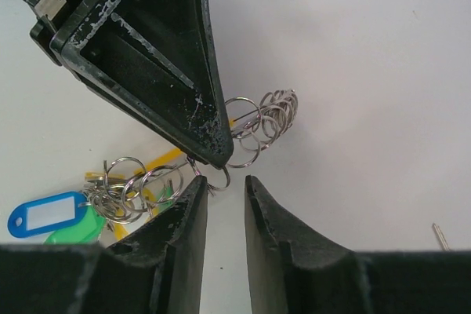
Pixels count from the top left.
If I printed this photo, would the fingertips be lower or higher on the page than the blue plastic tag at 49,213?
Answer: The fingertips are higher in the photo.
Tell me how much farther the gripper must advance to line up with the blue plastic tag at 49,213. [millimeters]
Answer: Roughly 19 mm ahead of the tips.
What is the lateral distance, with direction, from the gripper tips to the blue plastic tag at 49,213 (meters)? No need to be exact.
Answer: Around 0.11 m left.
